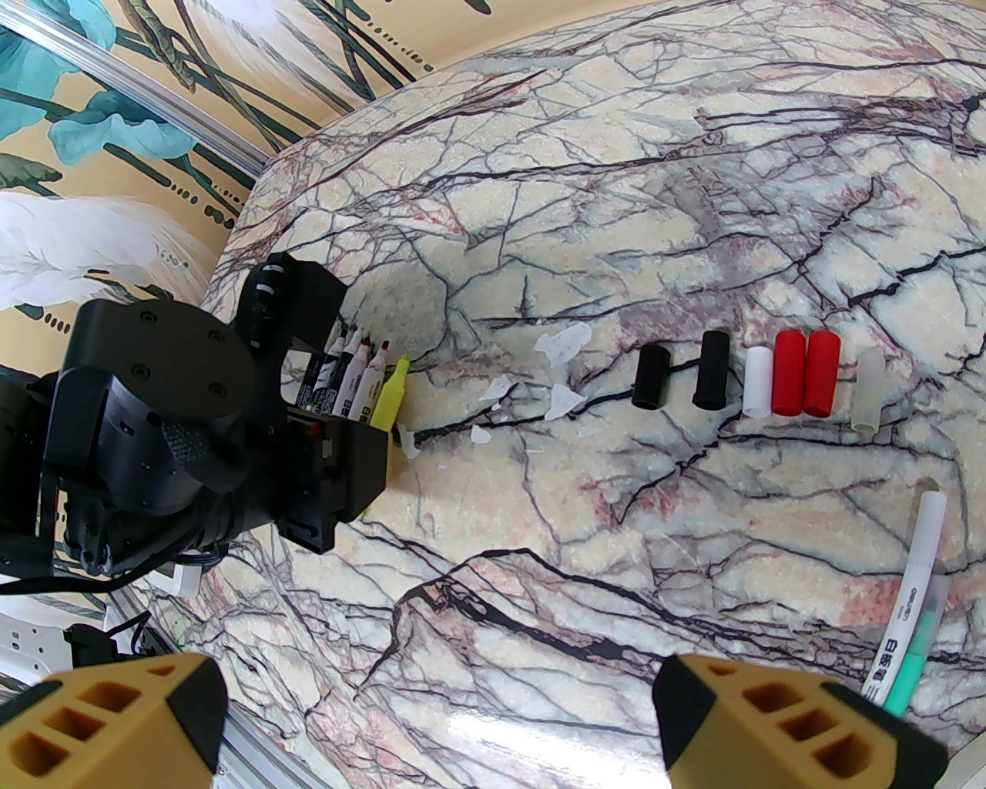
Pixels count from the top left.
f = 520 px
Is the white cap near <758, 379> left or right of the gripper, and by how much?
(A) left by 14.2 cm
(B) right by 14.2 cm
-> B
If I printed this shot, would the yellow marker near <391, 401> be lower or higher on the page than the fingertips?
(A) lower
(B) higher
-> B
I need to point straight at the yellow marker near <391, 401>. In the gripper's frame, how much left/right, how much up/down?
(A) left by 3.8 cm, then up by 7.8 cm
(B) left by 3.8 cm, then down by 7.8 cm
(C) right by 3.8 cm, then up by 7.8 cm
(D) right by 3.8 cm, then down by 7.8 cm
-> B
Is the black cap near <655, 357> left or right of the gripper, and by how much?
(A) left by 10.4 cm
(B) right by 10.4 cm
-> B
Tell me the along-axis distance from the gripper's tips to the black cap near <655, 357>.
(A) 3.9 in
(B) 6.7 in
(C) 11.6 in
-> B
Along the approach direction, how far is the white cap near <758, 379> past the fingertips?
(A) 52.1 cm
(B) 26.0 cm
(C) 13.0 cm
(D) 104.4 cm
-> C
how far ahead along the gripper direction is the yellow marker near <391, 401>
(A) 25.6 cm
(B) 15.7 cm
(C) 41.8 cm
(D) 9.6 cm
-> A
